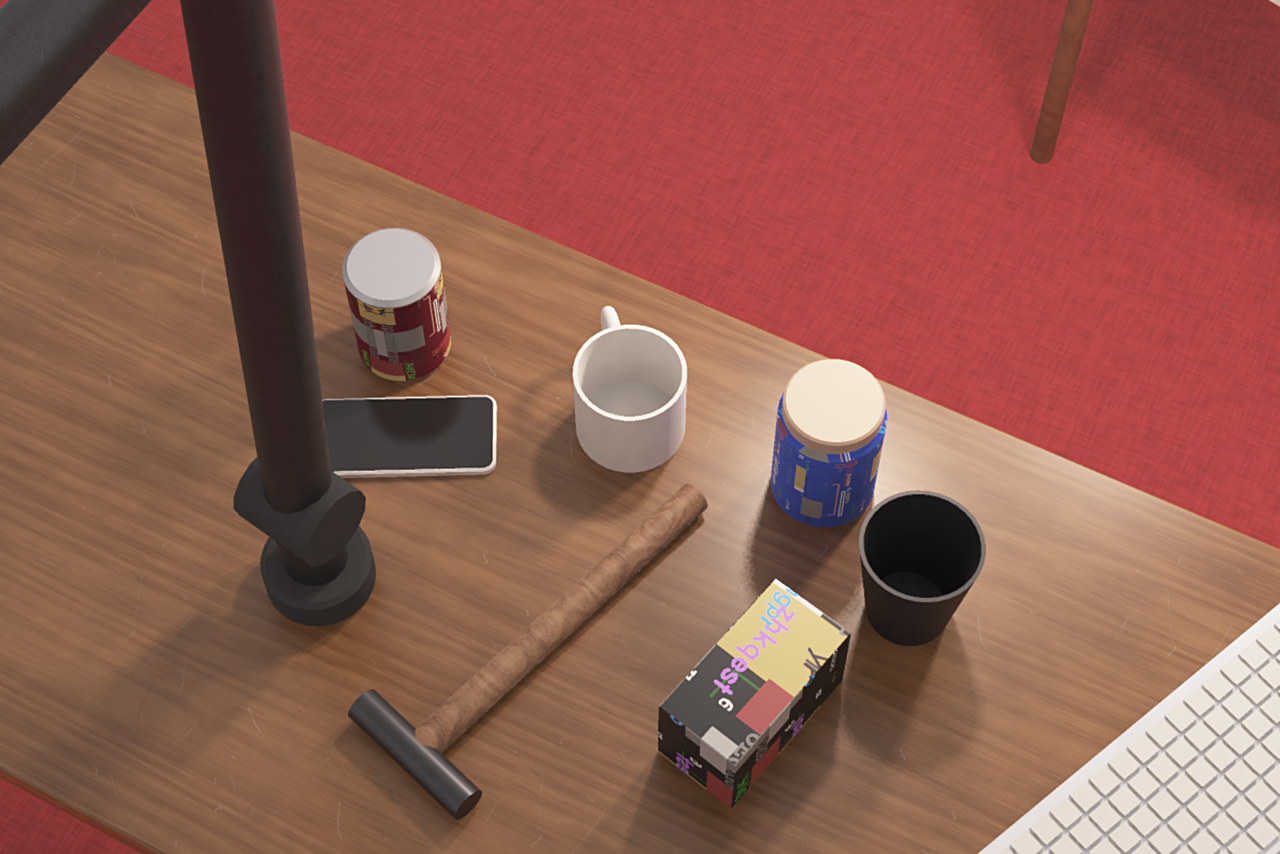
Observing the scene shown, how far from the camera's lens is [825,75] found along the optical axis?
2627 mm

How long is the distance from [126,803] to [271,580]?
18.6 cm

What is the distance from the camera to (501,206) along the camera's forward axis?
2.521 m

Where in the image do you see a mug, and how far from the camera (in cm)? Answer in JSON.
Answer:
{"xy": [629, 388], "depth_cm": 164.0}

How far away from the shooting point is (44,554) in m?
1.569

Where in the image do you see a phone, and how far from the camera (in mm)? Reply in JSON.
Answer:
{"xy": [411, 436], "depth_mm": 1613}

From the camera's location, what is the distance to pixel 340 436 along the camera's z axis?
5.292ft

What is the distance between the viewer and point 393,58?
8.672 feet

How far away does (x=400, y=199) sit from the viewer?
174.3 cm

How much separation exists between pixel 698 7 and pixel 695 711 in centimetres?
146.7

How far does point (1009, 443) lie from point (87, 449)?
28.07 inches

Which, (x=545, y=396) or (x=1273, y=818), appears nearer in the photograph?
(x=1273, y=818)

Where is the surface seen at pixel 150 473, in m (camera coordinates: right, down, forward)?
(-0.376, 0.036, 1.606)

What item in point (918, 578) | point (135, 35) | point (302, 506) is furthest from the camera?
point (135, 35)

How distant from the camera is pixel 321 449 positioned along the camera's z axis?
138.9cm

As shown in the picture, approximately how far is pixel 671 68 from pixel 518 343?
3.442ft

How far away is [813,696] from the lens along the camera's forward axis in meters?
1.466

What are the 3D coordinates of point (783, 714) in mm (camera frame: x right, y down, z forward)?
(98, 196, 1422)
